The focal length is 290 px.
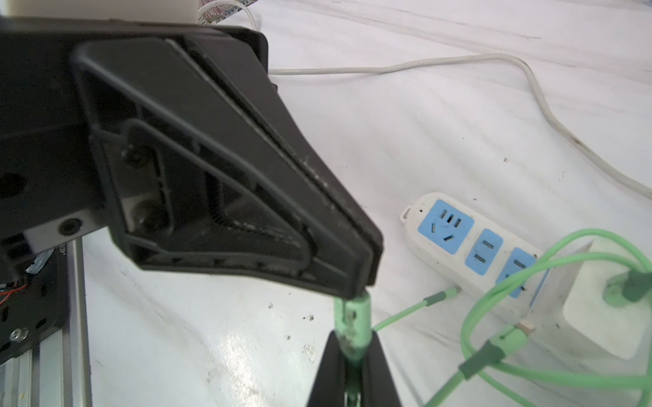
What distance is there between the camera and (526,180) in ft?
0.830

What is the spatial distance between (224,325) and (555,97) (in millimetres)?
389

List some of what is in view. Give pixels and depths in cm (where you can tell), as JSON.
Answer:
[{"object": "white charger cube", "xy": [603, 320], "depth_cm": 13.3}, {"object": "mint-green rubbery cable", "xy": [435, 400]}]

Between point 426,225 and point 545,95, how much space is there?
0.202 m

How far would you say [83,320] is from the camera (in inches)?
12.44

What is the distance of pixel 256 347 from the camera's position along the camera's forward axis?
259 millimetres

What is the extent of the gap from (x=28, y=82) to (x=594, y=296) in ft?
0.729

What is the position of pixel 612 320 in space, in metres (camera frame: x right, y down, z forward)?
(0.139, 0.053, 0.132)

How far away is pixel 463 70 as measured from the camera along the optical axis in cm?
32.7

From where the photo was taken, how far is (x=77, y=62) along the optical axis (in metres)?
0.068

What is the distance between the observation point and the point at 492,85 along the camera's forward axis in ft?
1.005

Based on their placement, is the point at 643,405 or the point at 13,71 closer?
the point at 13,71

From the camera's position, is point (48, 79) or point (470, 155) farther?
point (470, 155)

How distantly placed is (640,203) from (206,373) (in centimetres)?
38.4

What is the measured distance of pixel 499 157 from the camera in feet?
0.883

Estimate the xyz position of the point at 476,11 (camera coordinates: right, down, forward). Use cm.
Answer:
(20.5, -24.3, 36.4)

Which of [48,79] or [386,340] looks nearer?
[48,79]

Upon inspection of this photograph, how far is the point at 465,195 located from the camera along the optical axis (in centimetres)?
26.3
